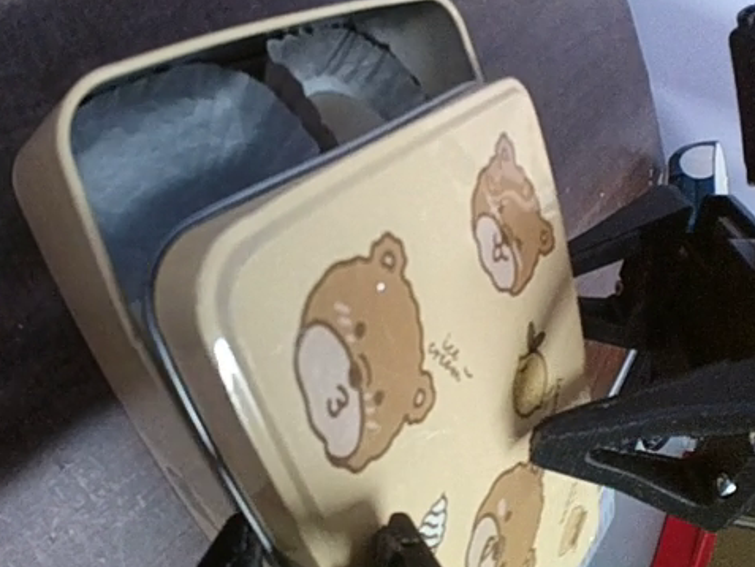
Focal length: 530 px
the lid at column 379, row 315 relative to gripper = Right: 1.0 centimeters; up: 4.0 centimeters; forward: 1.7 centimeters
